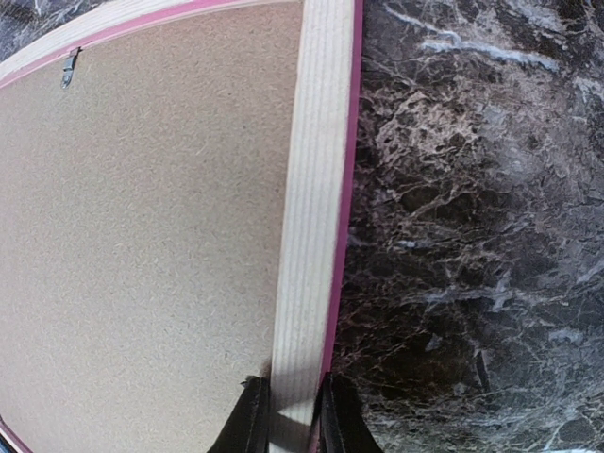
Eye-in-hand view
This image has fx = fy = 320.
[request] What is the true 3D distance from the surface at (520, 364) to the surface at (441, 342)? (Unit: millimetres) Just the number.
[reply] 31
[request] The surface at (89, 50): more than 50mm from the lens or not? True or false?
[reply] true
[request] Of the surface at (49, 219) and the surface at (520, 364), which lies nearer to the camera?
[reply] surface at (520, 364)
